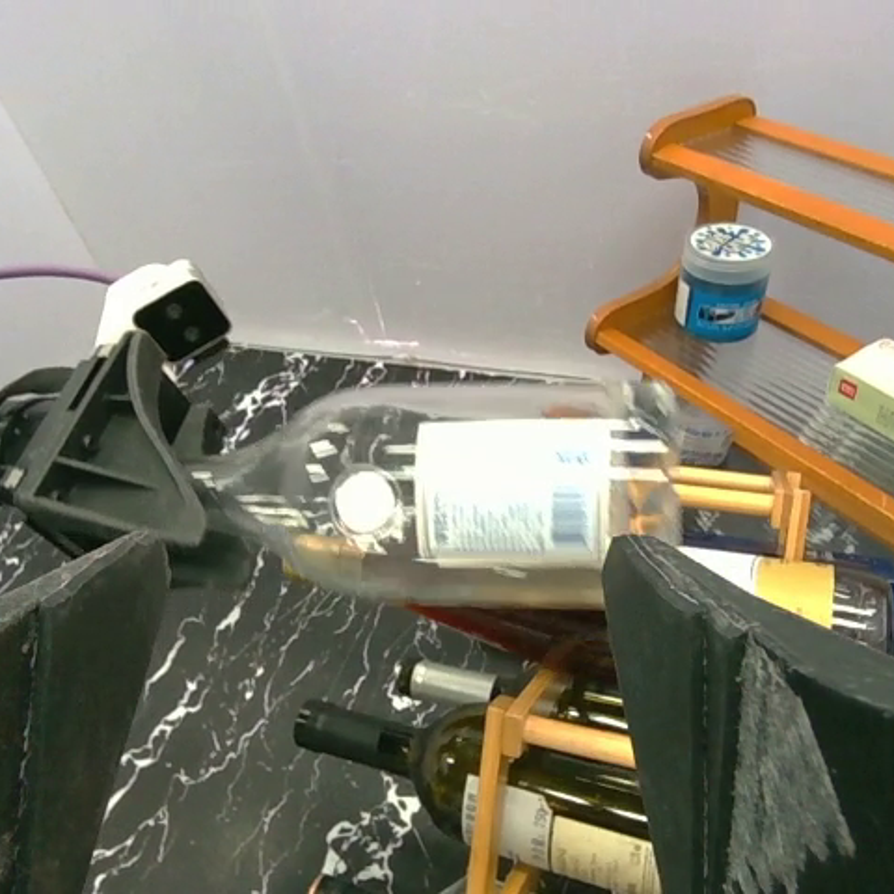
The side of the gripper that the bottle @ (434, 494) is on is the right.
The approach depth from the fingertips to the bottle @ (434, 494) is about 9.3 cm.
